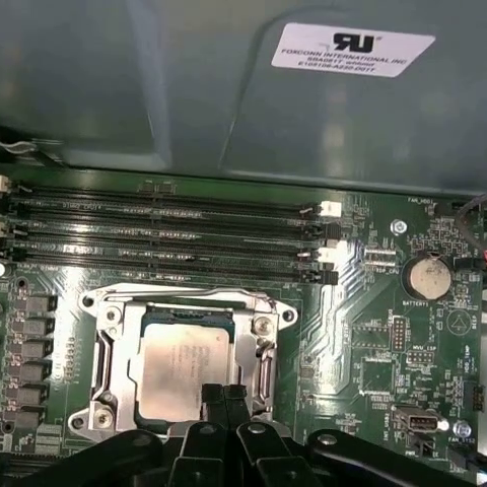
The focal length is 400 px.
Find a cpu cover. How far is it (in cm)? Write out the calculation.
Pixel: (181, 298)
Endpoints: (93, 360), (276, 370)
Size in pixels = sqrt((276 - 93)^2 + (370 - 360)^2) = 183 px
Actual size ≈ 8.4 cm
Distance from the camera = focal length * actual size / size in pixels = 400 * 8.4 / 183 = 18.4 cm
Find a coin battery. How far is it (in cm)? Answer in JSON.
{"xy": [430, 275], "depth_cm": 18.9}
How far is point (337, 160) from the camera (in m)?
0.16
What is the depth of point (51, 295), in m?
0.18
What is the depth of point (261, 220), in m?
0.19
